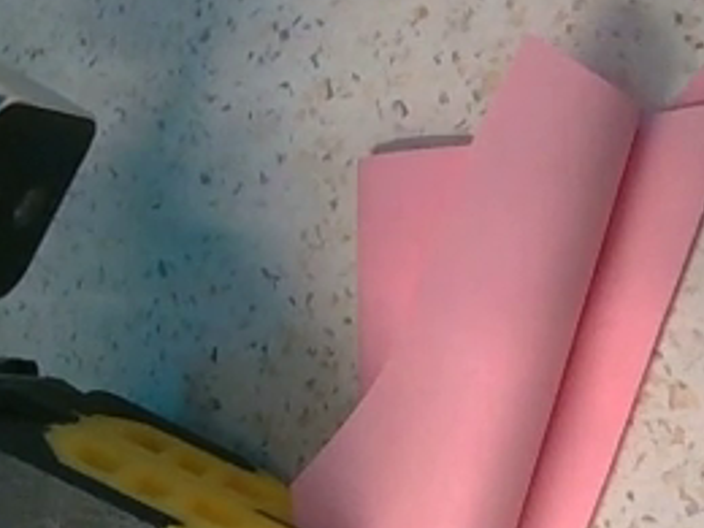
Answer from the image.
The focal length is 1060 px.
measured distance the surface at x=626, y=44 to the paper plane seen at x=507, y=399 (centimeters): 6
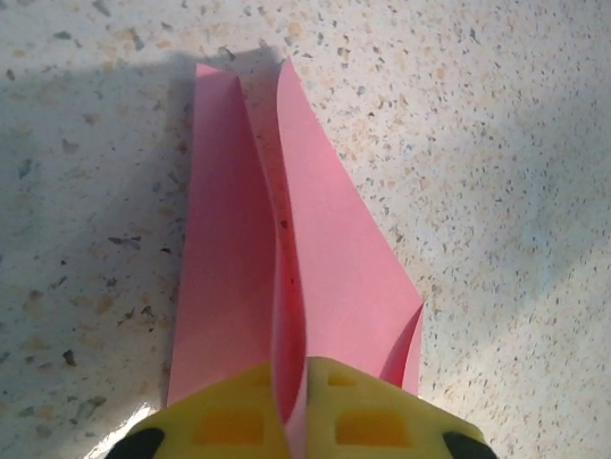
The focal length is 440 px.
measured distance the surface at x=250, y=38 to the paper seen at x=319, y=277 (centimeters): 7
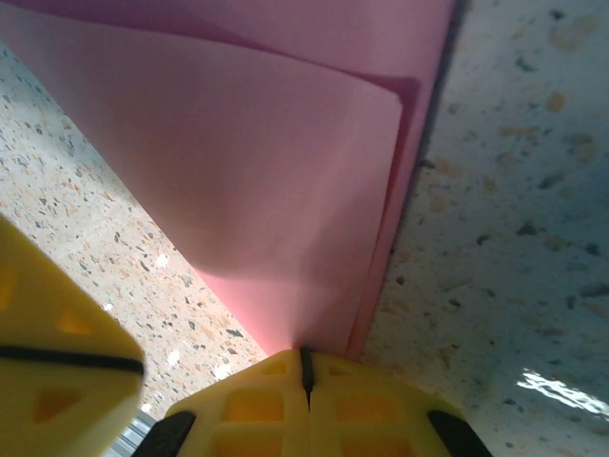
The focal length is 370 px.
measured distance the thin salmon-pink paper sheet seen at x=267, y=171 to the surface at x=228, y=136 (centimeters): 1
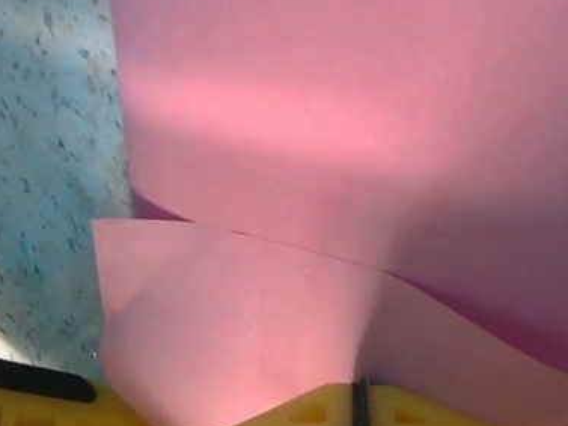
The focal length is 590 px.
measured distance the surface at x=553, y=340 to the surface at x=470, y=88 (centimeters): 3
